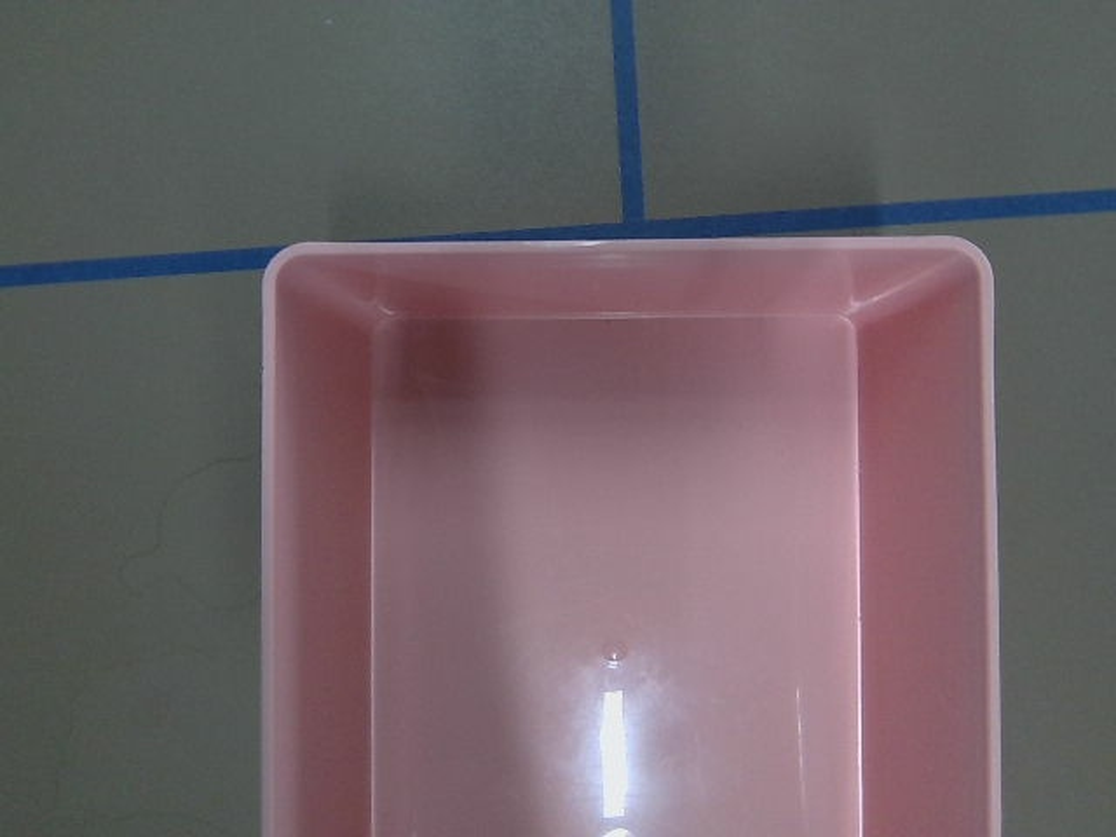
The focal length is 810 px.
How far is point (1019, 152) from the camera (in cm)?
37.2
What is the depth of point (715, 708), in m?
0.37
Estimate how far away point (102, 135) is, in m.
0.39
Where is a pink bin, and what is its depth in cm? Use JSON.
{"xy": [621, 576], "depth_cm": 37.2}
